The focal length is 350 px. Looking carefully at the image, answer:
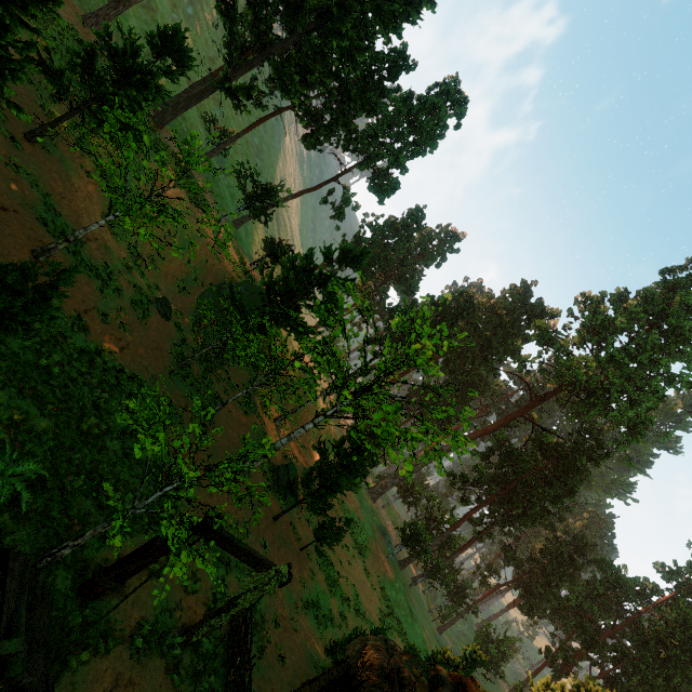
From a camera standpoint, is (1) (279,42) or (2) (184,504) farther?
(1) (279,42)

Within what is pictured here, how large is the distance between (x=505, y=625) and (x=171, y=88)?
4368 inches

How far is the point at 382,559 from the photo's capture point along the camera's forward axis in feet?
117

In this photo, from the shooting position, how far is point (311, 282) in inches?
1097

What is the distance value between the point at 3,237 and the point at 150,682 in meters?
14.1

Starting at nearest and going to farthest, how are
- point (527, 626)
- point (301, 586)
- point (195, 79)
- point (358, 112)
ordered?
point (301, 586), point (358, 112), point (195, 79), point (527, 626)

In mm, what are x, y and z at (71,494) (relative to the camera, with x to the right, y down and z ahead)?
(-7167, 3887, 9047)

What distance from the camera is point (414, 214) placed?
4809cm

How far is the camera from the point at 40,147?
16.7 m

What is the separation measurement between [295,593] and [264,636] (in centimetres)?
425

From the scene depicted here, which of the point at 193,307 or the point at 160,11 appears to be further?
the point at 160,11

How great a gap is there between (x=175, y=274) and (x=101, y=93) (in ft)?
42.1

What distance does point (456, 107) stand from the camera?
3850 centimetres

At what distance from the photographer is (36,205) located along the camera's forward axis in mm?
14664

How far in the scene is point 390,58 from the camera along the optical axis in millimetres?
34281

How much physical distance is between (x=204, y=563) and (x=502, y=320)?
52077mm

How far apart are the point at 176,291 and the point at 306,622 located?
74.7 feet

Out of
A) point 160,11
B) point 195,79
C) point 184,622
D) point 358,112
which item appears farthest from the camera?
point 195,79

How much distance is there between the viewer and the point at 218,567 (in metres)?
13.5

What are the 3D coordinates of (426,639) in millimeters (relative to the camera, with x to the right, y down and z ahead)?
(7719, 28131, 33156)

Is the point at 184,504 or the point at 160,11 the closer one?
the point at 184,504

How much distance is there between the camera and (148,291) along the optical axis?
2036 centimetres

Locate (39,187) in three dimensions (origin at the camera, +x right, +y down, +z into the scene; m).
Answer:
(-13.61, -7.03, 15.36)
